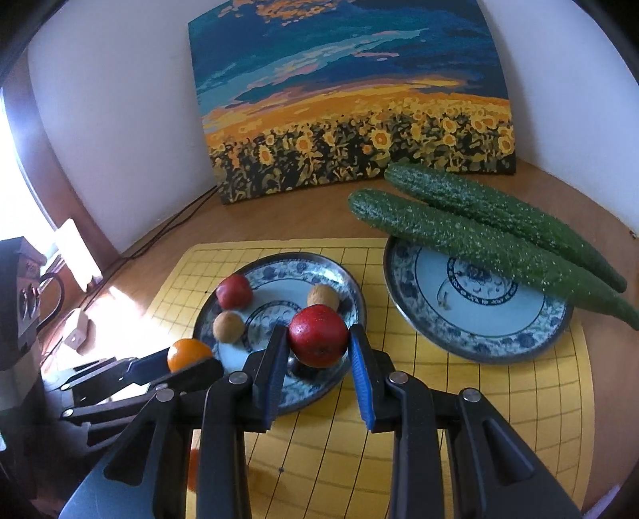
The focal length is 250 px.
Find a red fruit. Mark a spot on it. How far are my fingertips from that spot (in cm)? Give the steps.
Where the fingertips would meet: at (322, 334), depth ≈ 12.9 cm
Red fruit: at (318, 334), depth ≈ 10.8 cm
Ahead = object depth - fingertip depth = 10.8 - 12.9 = -2.1 cm
Right of the fingertips ≈ -0.2 cm
Down from the fingertips ≈ -0.6 cm
Straight-line distance = sqrt(ahead^2 + right^2 + down^2) = sqrt((-2.1)^2 + (-0.2)^2 + (-0.6)^2) = 2.2 cm
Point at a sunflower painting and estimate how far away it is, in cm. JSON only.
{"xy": [314, 92], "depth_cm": 28.4}
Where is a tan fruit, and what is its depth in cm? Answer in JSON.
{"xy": [227, 325], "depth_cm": 17.7}
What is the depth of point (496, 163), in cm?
27.4
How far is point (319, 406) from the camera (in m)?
0.144
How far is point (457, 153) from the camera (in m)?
0.285
